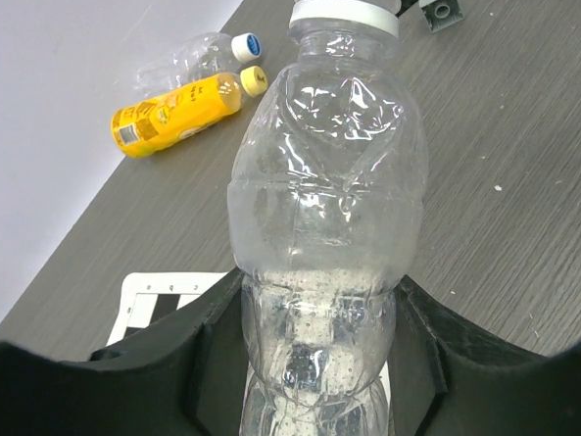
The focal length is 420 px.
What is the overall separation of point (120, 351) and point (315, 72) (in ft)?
0.25

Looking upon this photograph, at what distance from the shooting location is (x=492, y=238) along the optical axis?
273 millimetres

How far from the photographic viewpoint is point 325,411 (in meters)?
0.11

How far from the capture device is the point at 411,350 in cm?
9.5

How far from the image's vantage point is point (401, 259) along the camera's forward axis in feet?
0.35

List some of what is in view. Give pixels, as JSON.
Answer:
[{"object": "clear crinkled bottle", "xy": [324, 206]}]

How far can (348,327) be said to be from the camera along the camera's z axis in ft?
0.34

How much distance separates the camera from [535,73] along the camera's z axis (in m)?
0.30

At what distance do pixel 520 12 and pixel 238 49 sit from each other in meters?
0.31

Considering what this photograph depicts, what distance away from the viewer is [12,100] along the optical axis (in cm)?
57.4

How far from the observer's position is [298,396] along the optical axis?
10.6cm

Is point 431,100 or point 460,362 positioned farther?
point 431,100

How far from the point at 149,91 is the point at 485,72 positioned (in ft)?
1.58

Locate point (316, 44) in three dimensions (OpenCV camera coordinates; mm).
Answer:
(7, -45, 110)

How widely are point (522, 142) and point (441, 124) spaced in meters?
0.07

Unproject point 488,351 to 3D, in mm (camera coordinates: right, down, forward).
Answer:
(35, 24, 72)

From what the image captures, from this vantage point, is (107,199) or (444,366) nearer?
(444,366)
